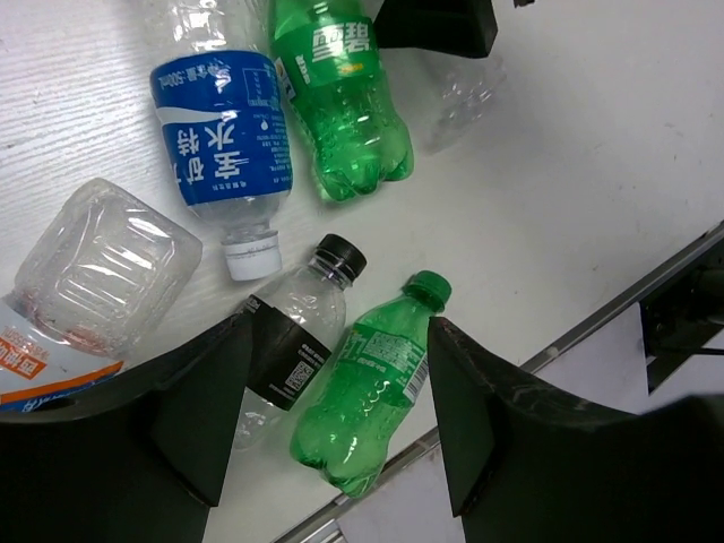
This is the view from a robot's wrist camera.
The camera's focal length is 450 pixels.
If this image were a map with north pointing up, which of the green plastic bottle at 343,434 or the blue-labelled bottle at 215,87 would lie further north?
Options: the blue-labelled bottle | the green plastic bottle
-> the blue-labelled bottle
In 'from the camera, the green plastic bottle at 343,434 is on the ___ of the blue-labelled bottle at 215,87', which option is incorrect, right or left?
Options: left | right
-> left
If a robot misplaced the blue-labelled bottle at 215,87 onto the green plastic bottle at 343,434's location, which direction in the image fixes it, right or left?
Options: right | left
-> left
